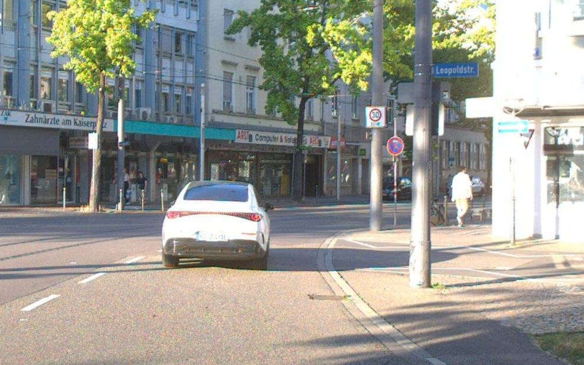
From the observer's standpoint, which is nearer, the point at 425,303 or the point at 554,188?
the point at 425,303

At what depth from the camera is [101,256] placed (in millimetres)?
17945

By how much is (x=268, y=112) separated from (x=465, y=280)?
39.6 metres

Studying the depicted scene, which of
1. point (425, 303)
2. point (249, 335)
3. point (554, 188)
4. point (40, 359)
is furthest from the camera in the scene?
point (554, 188)

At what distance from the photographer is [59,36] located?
3902 centimetres

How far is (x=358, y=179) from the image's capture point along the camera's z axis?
239ft

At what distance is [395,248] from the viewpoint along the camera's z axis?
22.9 m

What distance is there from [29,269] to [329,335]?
734 centimetres

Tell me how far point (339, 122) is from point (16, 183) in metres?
25.8

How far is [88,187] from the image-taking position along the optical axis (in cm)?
4666

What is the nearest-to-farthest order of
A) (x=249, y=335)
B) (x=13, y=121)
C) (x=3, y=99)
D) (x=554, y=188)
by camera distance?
(x=249, y=335)
(x=554, y=188)
(x=13, y=121)
(x=3, y=99)

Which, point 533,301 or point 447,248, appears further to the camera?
point 447,248

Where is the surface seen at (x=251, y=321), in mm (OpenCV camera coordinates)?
(-446, 1452, 10420)

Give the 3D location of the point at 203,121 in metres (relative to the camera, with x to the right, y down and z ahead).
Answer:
(-4.55, -3.00, 48.96)

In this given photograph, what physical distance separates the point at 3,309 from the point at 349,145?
62.9 metres

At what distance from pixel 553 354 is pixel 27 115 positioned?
33687 millimetres

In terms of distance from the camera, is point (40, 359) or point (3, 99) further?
point (3, 99)

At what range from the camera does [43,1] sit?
43877mm

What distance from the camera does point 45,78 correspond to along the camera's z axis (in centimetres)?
4420

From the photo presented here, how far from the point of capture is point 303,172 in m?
67.8

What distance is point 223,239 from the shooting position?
15.3 m

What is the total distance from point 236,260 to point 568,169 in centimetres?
1773

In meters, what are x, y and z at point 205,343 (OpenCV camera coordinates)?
(-0.82, 1.45, 8.95)
